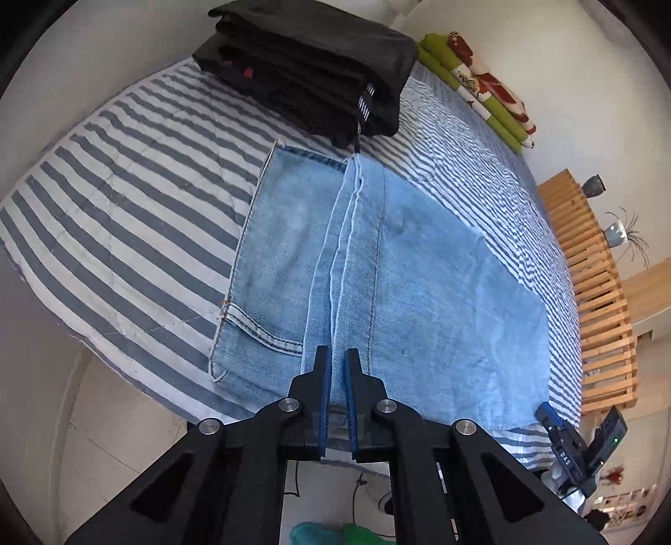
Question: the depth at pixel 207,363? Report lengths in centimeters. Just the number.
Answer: 14.5

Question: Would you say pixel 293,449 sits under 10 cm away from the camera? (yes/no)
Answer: Yes.

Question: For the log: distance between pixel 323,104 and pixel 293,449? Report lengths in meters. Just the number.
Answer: 0.303

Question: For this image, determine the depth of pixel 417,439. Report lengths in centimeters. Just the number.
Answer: 6.1

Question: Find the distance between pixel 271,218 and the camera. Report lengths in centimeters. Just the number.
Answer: 18.3

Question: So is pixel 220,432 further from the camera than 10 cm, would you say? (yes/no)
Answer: No.

